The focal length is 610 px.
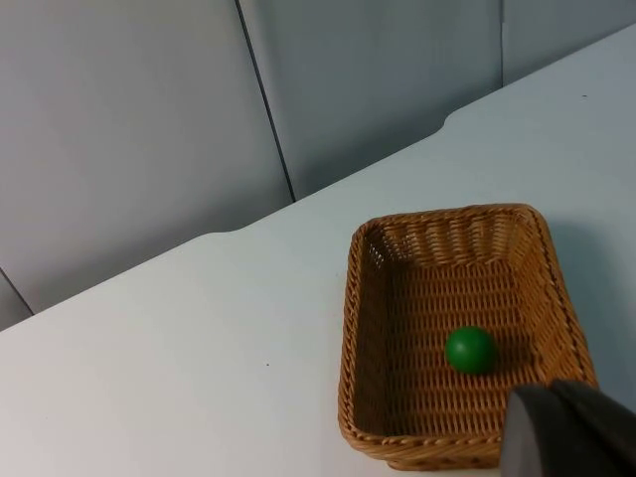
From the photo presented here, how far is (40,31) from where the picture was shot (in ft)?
2.131

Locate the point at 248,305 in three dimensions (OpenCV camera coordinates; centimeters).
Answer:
(-8.4, 6.5, 70.1)

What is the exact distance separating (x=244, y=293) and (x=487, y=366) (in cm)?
30.4

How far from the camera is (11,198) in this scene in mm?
720

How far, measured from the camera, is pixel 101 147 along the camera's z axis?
740mm

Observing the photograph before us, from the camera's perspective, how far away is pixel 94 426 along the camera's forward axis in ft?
2.002

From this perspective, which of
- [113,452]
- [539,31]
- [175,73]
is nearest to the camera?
[113,452]

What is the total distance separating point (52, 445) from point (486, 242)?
0.486 meters

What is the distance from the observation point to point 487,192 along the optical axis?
30.48 inches

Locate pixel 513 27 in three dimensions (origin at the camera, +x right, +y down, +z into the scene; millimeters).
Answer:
(295, -342, 947)

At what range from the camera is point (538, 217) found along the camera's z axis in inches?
24.28

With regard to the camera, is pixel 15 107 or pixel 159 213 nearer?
pixel 15 107

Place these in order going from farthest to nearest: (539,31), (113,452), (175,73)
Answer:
1. (539,31)
2. (175,73)
3. (113,452)

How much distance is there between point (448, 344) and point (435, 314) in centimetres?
6.9

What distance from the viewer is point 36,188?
0.728 m

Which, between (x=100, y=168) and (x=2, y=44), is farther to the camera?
(x=100, y=168)

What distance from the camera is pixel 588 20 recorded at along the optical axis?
3.326 ft

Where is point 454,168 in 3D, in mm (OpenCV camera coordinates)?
(181, -111, 833)

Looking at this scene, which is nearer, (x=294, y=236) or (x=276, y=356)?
(x=276, y=356)

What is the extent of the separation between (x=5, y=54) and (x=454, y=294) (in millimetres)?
533

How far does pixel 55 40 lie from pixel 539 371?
23.34 inches

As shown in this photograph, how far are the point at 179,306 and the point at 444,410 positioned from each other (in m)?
0.347

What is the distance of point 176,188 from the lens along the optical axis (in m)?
0.813
